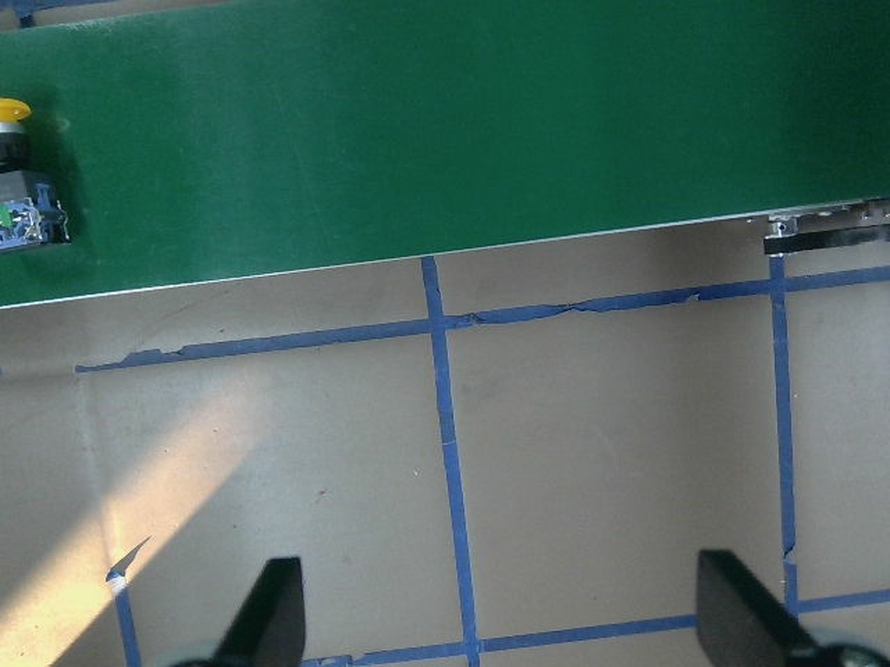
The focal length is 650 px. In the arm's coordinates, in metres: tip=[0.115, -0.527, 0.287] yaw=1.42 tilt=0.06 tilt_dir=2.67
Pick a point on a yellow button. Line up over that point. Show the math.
Yellow button: pixel (14, 110)
Where the gripper would land: (458, 395)
Offset right in the image ≈ -0.240 m
Offset up in the image ≈ 0.176 m
Image right, in the arm's axes = (cos(yaw), sin(yaw)) = (cos(1.42), sin(1.42)) = (0.150, 0.989)
Image up, in the arm's axes = (-sin(yaw), cos(yaw)) = (-0.989, 0.150)
Move = offset right × image right + offset up × image up = -0.240 × (0.150, 0.989) + 0.176 × (-0.989, 0.150) = (-0.210, -0.211) m
New position = tip + move = (0.115, -0.527) + (-0.210, -0.211) = (-0.095, -0.738) m
Length of the move = √((-0.210)² + (-0.211)²) = 0.298 m
Lined up before the move (within 0.02 m)? 0.298 ≥ 0.02, so no
